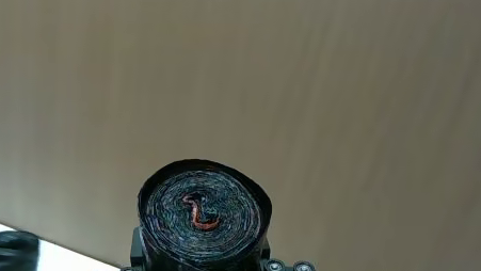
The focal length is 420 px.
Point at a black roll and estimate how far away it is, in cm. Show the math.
Pixel: (204, 212)
Endpoints: (143, 247), (264, 238)
Size in the image = √((264 - 143)² + (247 - 238)²) = 121 px
Physical size ≈ 3.8 cm
Depth = focal length · physical size / size in the image = 420 · 3.8 / 121 = 13.2 cm
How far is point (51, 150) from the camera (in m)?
0.525
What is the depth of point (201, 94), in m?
0.437
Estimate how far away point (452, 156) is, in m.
0.378
